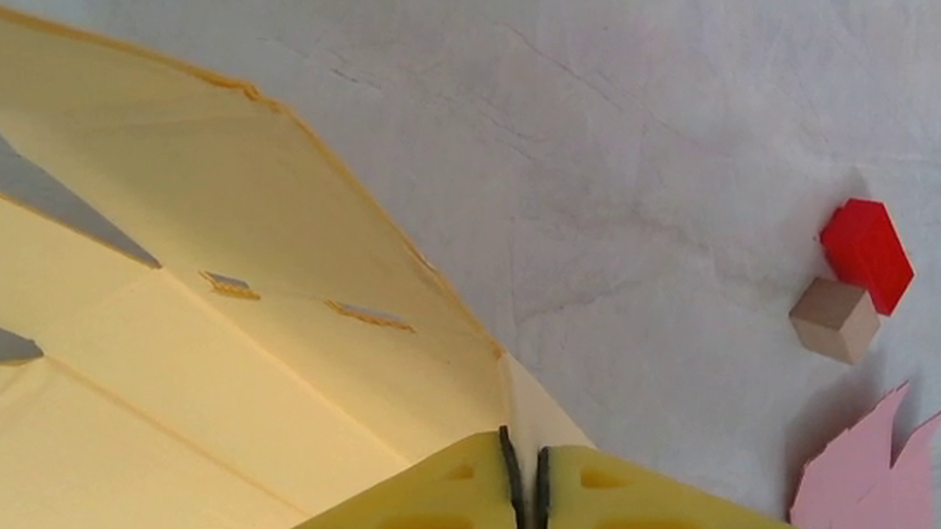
### Is the claw hovering to the right of the small wooden cube at pixel (836, 319)? Return a boolean.
False

### Determine whether the red block at pixel (867, 255) lies to the right or left of the gripper in image coordinates.
Right

